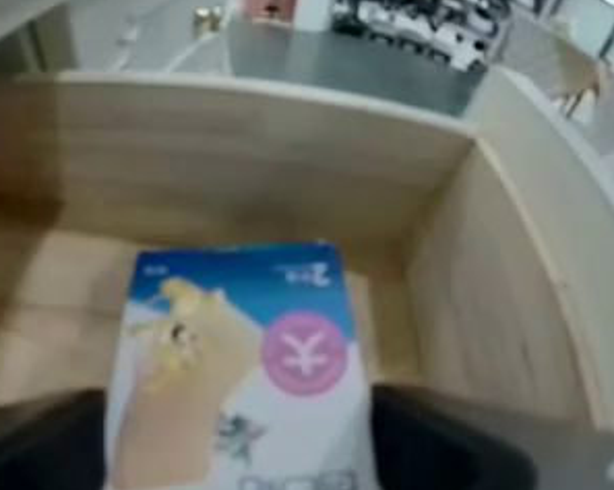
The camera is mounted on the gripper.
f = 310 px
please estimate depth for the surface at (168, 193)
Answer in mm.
136 mm
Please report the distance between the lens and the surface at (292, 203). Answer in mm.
145 mm
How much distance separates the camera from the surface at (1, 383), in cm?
8.6 cm
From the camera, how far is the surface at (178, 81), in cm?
9.8 cm
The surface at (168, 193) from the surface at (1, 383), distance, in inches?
4.6 in
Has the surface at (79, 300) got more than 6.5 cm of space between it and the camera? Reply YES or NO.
YES
